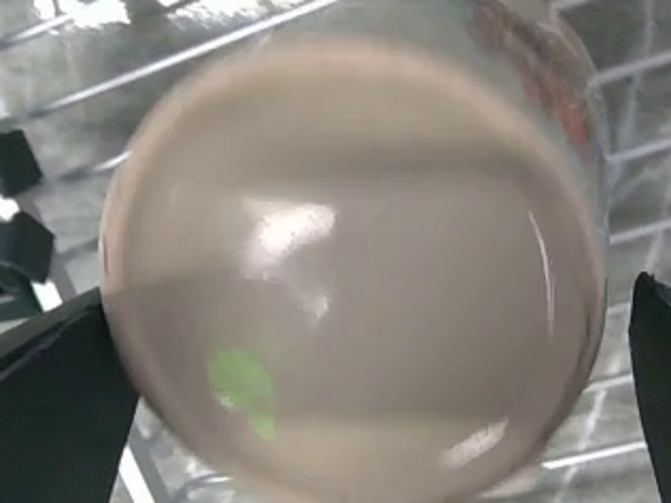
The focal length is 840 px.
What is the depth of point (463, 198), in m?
0.112
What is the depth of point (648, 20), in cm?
27.6
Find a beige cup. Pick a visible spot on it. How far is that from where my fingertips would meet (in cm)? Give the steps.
Where the fingertips would meet: pixel (385, 301), depth ≈ 14.9 cm
Beige cup: pixel (353, 221), depth ≈ 11.5 cm
Forward = object depth - fingertip depth = 11.5 - 14.9 = -3.4 cm
Right of the fingertips ≈ -0.3 cm
Down from the fingertips ≈ -1.5 cm
Total distance = sqrt(forward^2 + right^2 + down^2) = sqrt((-3.4)^2 + (-0.3)^2 + (-1.5)^2) = 3.7 cm
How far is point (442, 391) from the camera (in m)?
0.118
